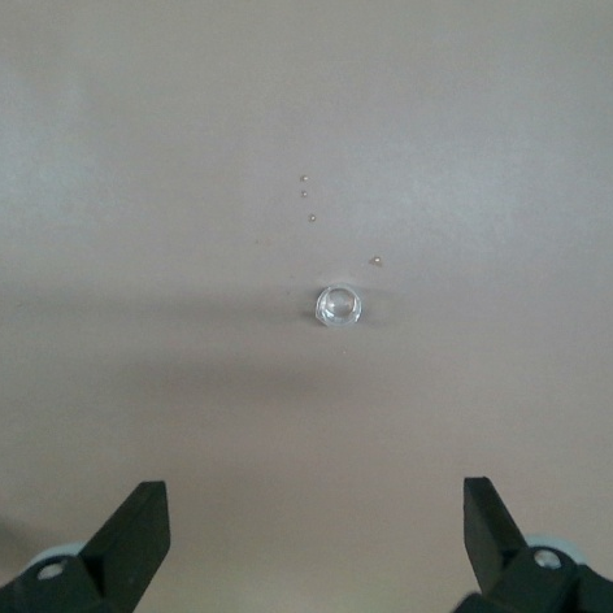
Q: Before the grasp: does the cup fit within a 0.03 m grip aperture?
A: no
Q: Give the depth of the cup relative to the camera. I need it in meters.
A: 0.636 m
